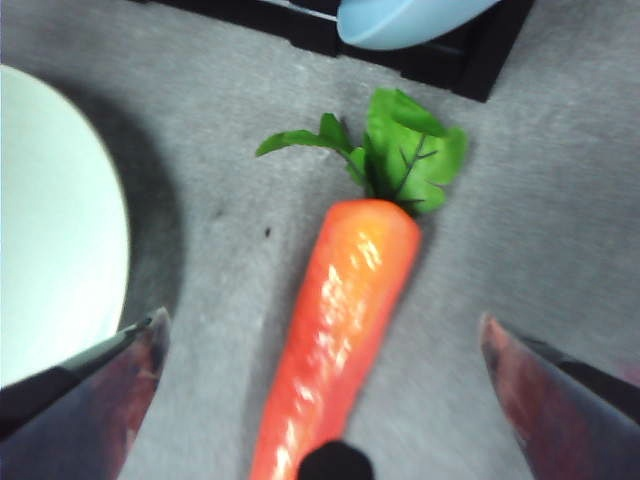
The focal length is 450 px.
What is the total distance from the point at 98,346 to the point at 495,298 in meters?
0.150

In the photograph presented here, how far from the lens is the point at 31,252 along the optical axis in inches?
8.11

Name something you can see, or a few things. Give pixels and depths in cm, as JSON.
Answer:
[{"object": "carrot", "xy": [345, 301], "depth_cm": 16.0}, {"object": "green plate", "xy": [50, 221], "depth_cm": 20.9}]

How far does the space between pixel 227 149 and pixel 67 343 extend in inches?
4.32

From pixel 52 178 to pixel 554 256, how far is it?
0.231 metres

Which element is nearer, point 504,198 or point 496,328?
point 496,328

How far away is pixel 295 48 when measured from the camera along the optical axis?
0.733 feet

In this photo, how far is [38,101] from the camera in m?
0.206

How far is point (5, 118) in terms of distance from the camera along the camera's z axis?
0.728 ft

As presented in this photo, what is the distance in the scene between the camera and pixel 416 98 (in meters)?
0.213

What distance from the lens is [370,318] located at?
161mm

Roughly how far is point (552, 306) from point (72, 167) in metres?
0.221

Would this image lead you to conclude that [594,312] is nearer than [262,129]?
Yes

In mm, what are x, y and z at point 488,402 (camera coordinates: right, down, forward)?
(64, 66, 182)

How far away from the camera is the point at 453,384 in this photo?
0.605ft

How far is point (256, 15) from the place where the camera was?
215mm

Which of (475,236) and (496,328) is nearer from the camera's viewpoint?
(496,328)

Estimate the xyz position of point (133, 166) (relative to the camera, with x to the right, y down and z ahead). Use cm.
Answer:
(-9.3, -3.4, 21.5)
